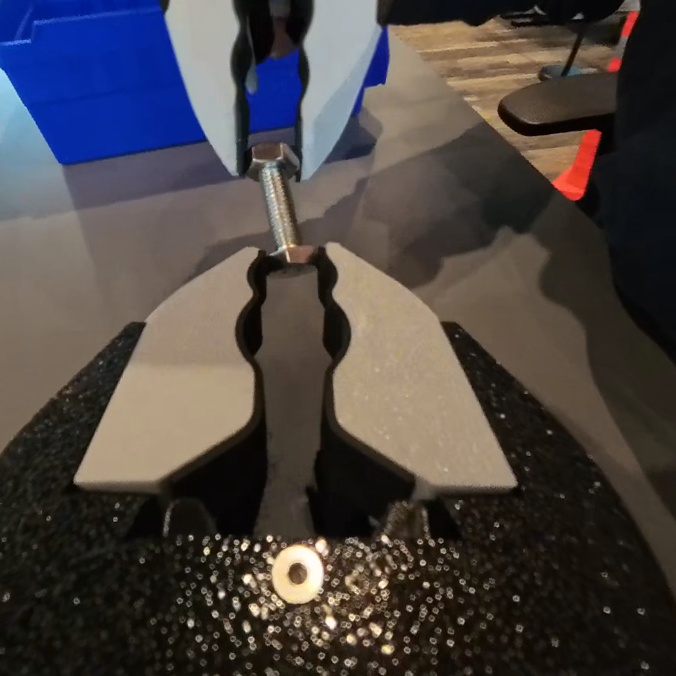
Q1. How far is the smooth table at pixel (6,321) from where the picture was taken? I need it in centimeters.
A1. 21.3 cm

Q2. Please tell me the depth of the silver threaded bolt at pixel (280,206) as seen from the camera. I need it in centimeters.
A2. 13.1 cm

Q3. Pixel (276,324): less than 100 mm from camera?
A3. No

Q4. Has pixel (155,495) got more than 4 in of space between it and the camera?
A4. No

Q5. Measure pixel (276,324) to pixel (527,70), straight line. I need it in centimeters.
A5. 273.2 cm

